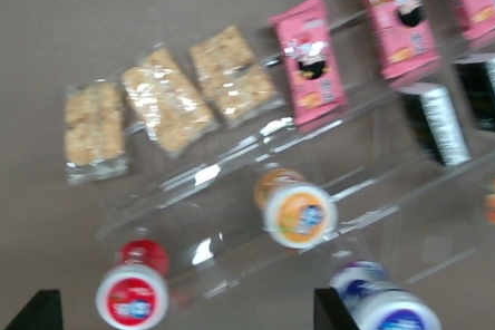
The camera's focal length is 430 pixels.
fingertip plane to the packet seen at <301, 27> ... 308 mm
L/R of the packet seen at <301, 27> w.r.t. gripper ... Right
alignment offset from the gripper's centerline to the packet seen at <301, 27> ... Right by 93 mm, up by 137 mm
